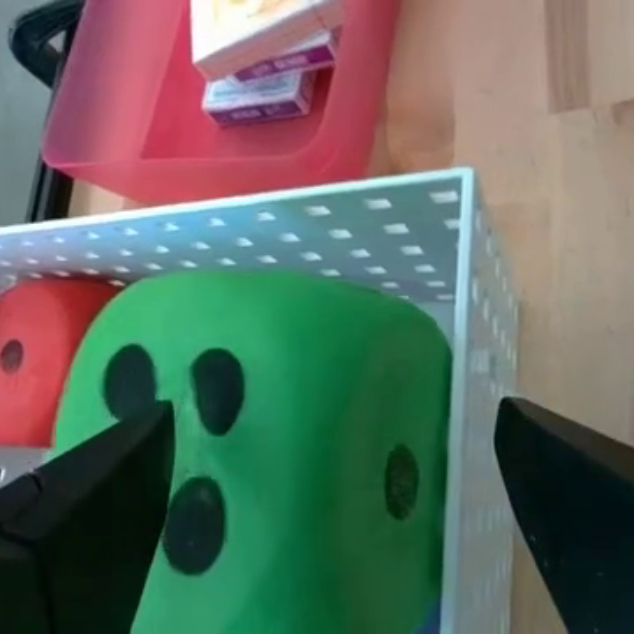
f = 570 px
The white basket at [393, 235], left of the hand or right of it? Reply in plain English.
Relative to the gripper, the white basket at [393, 235] is on the right.
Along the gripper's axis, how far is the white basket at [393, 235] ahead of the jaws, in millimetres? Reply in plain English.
Measured along the approach axis, the fingertips are short of the white basket at [393, 235] by 98 mm.
